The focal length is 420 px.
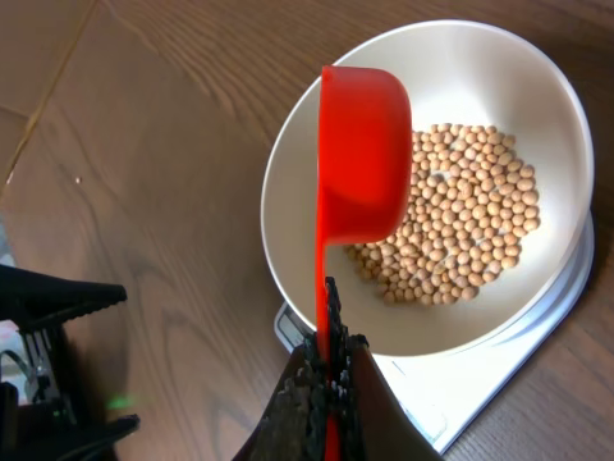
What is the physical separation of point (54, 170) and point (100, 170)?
0.16 m

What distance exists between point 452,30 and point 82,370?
563 millimetres

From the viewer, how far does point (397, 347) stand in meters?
0.20

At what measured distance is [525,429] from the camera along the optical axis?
0.772 ft

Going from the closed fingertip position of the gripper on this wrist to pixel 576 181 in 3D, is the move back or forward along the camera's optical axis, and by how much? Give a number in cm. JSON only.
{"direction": "forward", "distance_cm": 6.9}

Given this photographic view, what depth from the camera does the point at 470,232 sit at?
23.2 centimetres

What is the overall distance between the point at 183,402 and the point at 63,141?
0.52 m

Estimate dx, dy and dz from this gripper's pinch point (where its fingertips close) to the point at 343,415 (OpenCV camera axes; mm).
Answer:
(4, -3, -25)

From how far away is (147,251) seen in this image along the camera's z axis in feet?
1.63

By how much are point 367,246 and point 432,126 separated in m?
0.09

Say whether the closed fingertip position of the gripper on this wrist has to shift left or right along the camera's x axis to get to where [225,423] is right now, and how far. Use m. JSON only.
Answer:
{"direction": "left", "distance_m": 0.075}

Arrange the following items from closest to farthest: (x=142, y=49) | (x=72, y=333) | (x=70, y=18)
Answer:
(x=72, y=333) → (x=142, y=49) → (x=70, y=18)

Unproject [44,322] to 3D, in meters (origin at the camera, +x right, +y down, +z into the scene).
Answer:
(-0.179, 0.062, 0.287)

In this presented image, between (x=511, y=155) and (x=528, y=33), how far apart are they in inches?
4.37

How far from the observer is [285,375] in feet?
0.28

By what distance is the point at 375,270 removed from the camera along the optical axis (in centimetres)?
26.2

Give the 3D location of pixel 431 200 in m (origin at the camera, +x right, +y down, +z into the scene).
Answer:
(0.075, -0.018, 0.248)

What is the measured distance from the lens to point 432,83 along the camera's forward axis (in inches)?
9.23

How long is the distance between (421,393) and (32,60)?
2.755ft

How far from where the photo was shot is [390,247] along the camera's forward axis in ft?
0.84

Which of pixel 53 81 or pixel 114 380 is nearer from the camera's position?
pixel 114 380

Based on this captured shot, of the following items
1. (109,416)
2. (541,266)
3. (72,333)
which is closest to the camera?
(541,266)

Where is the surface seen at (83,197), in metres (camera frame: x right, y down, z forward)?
(-0.330, -0.048, 0.620)

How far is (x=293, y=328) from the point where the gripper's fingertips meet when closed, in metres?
0.24

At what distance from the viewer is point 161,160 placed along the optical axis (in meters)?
0.51

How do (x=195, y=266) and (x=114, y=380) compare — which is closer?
(x=195, y=266)

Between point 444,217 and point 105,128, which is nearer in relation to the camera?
point 444,217
